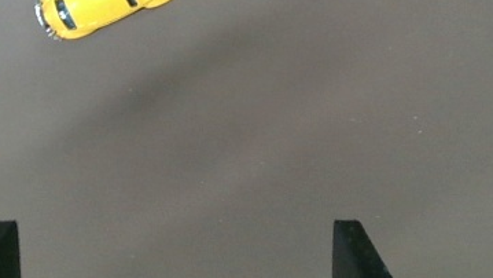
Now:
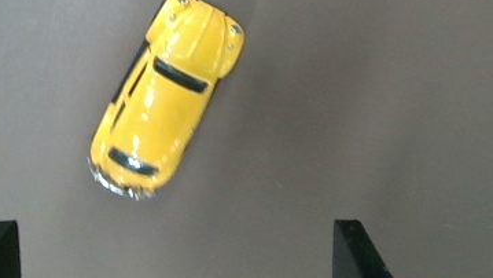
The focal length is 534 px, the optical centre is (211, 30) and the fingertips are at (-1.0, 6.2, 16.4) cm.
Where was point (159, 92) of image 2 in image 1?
out of view
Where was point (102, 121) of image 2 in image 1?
out of view
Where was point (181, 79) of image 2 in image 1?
out of view
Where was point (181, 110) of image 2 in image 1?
[113, 6]
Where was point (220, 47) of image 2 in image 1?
out of view
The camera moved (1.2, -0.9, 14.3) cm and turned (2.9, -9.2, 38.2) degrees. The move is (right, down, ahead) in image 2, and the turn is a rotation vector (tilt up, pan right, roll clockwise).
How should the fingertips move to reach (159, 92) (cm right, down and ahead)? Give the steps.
Match in image 1: out of view, so can't triangulate
Estimated depth ≈ 25.6 cm
Right of the camera = (x − centre x) × depth ÷ focal length = (159 − 211) × 25.6 ÷ 534 = -2.5 cm
Down from the camera = (y − centre y) × depth ÷ focal length = (92 − 30) × 25.6 ÷ 534 = 3.0 cm
Offset = (right, down, depth) − fingertips = (-2.5, 3.0, 25.6) − (-1.0, 6.2, 16.4) = (-1.5, -3.2, 9.2) cm
Between the fingers? no
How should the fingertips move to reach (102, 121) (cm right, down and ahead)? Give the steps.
Match in image 1: out of view, so can't triangulate
Estimated depth ≈ 27.6 cm
Right of the camera = (x − centre x) × depth ÷ focal length = (102 − 211) × 27.6 ÷ 534 = -5.6 cm
Down from the camera = (y − centre y) × depth ÷ focal length = (121 − 30) × 27.6 ÷ 534 = 4.7 cm
Offset = (right, down, depth) − fingertips = (-5.6, 4.7, 27.6) − (-1.0, 6.2, 16.4) = (-4.6, -1.5, 11.2) cm
Between the fingers? no
